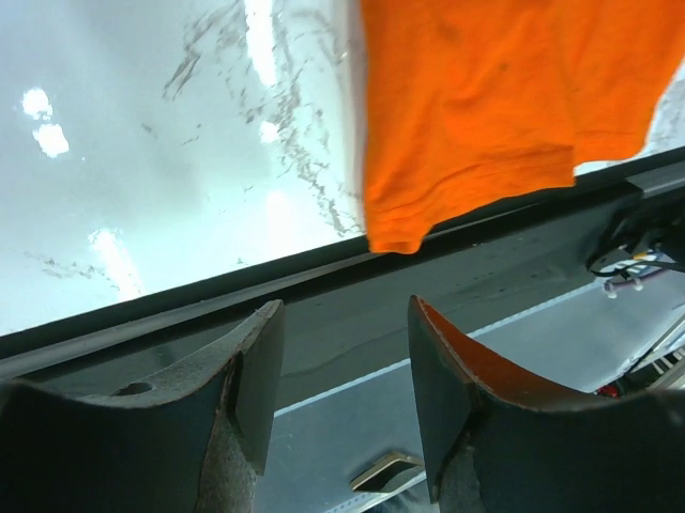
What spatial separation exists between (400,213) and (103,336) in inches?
6.17

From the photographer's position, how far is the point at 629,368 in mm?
873

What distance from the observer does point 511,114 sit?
20.4 cm

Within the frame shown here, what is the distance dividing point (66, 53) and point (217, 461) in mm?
121

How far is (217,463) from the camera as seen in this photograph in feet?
0.247

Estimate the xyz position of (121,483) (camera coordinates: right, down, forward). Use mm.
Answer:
(-28, 27, 50)

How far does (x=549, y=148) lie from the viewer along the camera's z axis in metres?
0.225

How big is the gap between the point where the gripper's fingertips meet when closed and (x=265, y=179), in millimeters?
69

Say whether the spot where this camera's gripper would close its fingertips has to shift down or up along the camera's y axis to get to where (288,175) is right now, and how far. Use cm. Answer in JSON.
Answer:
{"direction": "up", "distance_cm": 5.5}

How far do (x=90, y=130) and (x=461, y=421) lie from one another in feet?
0.464

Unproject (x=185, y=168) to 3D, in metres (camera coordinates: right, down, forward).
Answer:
(-0.062, -0.035, 0.160)

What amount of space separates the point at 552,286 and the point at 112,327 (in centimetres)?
35.4

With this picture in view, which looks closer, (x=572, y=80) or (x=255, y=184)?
(x=255, y=184)

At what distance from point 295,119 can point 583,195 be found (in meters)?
0.250

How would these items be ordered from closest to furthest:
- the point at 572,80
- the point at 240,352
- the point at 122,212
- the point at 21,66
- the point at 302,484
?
the point at 240,352 < the point at 21,66 < the point at 122,212 < the point at 572,80 < the point at 302,484

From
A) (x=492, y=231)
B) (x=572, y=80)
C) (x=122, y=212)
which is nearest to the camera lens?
(x=122, y=212)

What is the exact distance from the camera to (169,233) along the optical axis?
0.177m

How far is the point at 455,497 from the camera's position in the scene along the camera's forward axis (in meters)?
0.085

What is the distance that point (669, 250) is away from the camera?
1.251ft

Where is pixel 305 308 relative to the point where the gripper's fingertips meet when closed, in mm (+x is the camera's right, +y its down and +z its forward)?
(-24, 11, 99)

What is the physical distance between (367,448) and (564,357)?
1.010 ft

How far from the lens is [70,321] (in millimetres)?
186

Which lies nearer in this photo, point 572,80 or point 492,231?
point 572,80

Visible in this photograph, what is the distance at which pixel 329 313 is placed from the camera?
26.2 centimetres

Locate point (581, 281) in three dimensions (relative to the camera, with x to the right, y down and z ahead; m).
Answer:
(0.228, 0.023, 0.407)

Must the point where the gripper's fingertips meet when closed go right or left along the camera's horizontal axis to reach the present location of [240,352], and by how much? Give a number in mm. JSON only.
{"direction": "left", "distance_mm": 23}

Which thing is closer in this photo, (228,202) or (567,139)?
(228,202)
